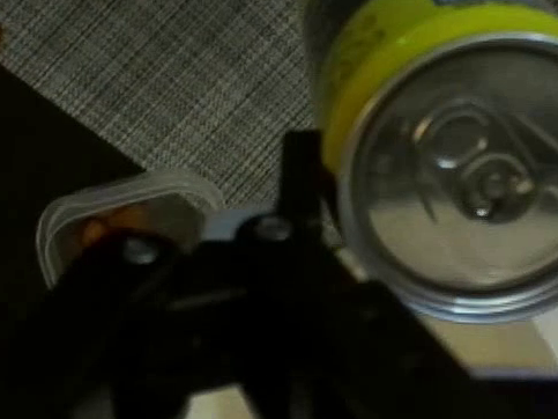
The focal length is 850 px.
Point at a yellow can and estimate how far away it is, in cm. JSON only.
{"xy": [491, 151], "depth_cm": 14.7}
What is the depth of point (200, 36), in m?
0.412
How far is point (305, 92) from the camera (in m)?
0.445
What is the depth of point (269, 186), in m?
0.465
